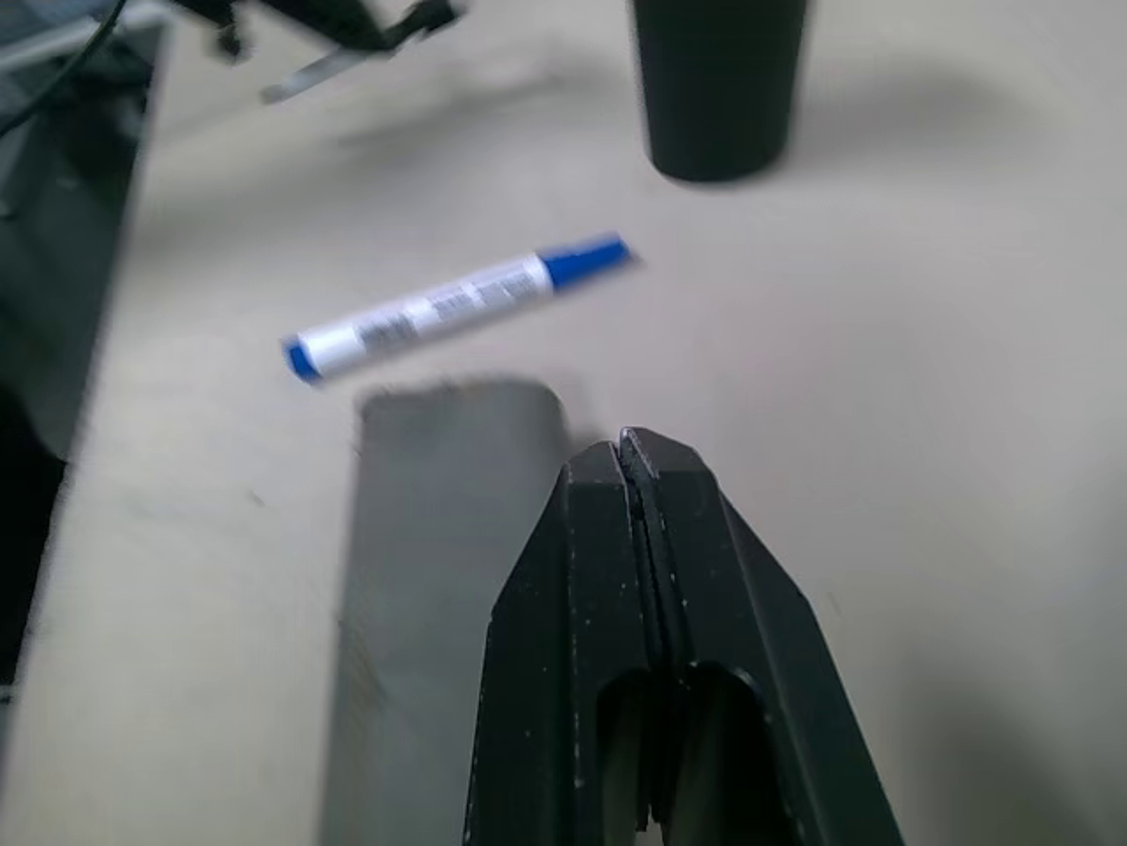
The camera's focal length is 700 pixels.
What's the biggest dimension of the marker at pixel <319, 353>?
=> Around 0.124m long.
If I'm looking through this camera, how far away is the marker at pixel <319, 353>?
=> 0.237m or so.
